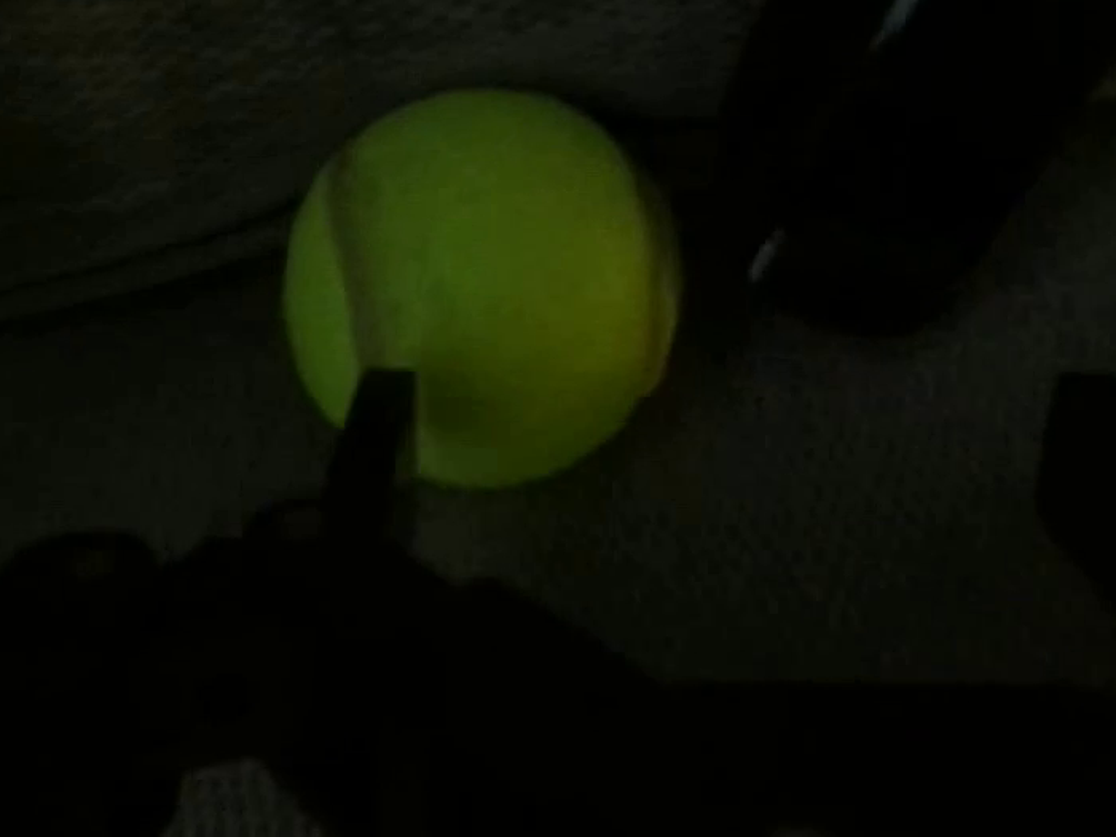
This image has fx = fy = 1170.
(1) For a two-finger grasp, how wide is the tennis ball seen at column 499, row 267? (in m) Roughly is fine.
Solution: 0.06 m or so.
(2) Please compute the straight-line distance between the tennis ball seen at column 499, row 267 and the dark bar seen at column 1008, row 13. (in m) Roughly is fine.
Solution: ~0.07 m
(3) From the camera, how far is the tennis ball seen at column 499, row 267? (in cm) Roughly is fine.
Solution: 16 cm from the camera.
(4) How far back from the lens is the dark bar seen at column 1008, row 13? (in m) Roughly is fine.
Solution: Approximately 0.15 m.
